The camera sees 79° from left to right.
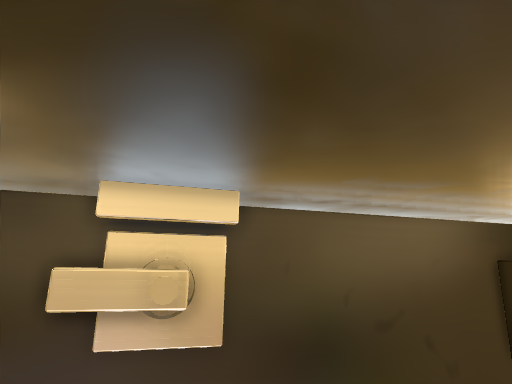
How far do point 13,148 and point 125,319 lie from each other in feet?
0.198

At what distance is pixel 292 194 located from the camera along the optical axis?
0.385ft

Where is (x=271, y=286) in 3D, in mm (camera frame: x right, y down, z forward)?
(6, 36, 116)

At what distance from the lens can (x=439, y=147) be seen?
0.222 feet

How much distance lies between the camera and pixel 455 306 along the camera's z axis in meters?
0.135

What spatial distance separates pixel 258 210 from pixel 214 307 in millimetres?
39

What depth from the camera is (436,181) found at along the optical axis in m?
0.095

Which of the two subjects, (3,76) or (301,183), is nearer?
(3,76)

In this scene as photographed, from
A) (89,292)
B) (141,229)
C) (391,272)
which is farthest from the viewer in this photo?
(391,272)

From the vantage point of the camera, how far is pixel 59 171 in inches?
3.66

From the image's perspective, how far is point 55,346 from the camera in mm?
95

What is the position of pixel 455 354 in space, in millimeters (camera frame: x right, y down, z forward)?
(84, 68, 130)

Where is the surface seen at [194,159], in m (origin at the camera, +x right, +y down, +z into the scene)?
(-0.016, -0.008, 0.079)

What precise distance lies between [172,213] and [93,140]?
42 millimetres

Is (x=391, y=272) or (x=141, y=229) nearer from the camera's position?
(x=141, y=229)

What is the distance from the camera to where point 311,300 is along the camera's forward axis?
119mm

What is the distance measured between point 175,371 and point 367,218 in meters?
0.094

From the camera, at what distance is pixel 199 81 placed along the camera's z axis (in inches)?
1.76

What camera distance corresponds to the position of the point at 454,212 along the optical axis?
14.9 cm

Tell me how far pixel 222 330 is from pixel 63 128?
0.265 feet

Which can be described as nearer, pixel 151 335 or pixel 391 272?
pixel 151 335

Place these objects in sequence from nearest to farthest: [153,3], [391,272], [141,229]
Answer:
[153,3] → [141,229] → [391,272]

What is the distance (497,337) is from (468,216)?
0.186ft
